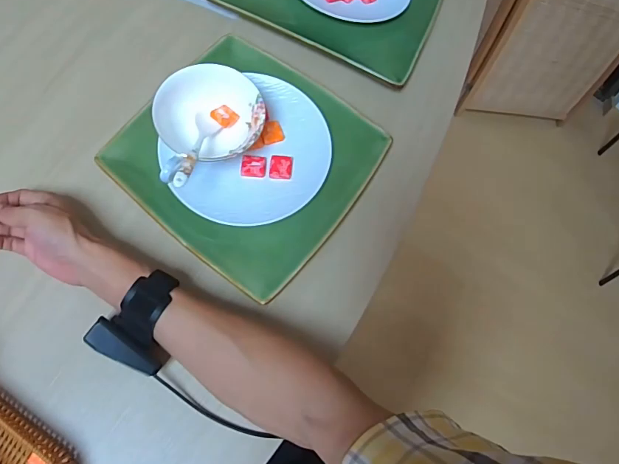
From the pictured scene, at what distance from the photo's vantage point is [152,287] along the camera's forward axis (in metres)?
0.357

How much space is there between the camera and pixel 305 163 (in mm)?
453

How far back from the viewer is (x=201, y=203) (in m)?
0.423

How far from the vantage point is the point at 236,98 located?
0.446 meters

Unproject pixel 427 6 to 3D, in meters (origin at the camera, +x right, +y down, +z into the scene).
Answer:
(0.183, -0.300, 0.567)

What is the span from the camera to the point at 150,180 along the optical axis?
0.429 meters

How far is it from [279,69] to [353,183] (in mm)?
153

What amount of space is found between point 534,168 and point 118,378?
138.5 centimetres

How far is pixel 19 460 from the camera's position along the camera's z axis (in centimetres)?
33.6

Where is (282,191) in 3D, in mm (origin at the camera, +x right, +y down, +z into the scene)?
(-26, -39, 441)

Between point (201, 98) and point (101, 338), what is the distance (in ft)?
0.827

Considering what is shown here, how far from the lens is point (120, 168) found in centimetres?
42.7

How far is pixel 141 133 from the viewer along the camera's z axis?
1.435 feet

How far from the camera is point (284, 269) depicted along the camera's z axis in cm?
42.3

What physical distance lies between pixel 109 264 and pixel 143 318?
0.182 feet

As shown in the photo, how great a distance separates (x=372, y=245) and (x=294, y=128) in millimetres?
145

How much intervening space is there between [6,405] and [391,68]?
560 mm

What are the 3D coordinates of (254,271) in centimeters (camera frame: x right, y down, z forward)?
(-5.0, 3.6, 41.8)
